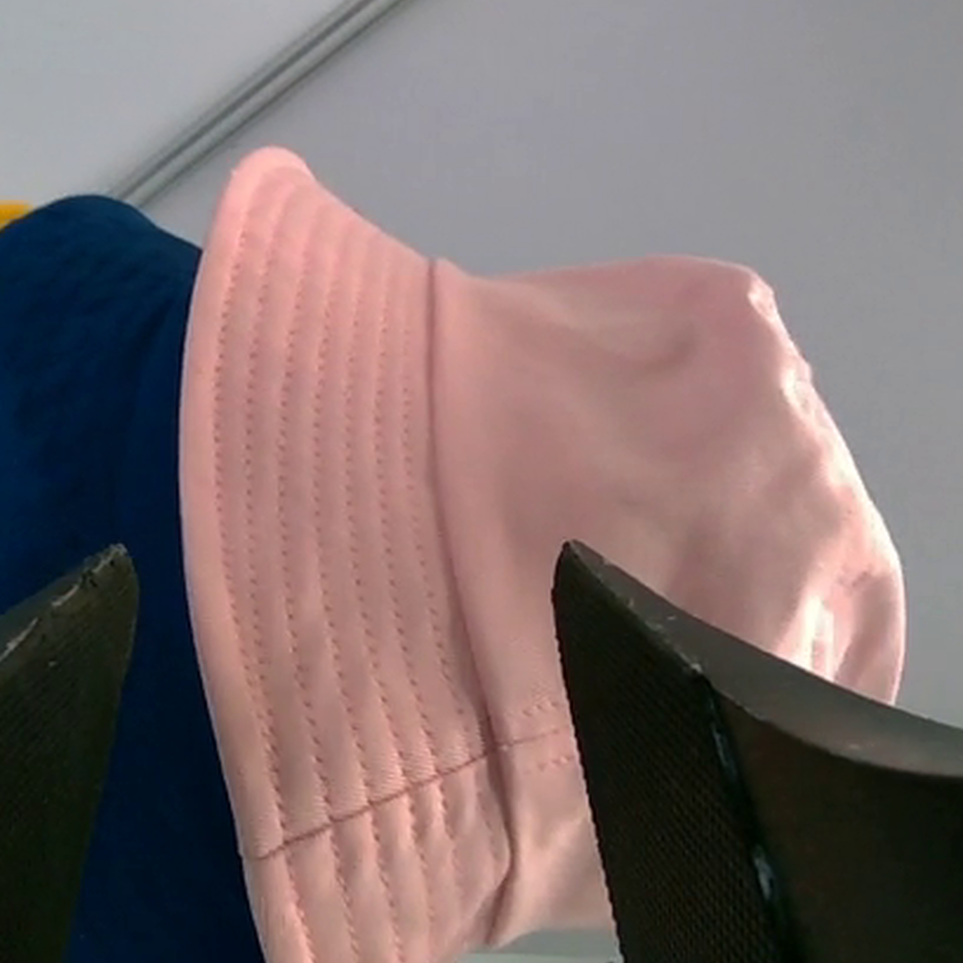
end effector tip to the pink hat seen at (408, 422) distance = 5.5 centimeters
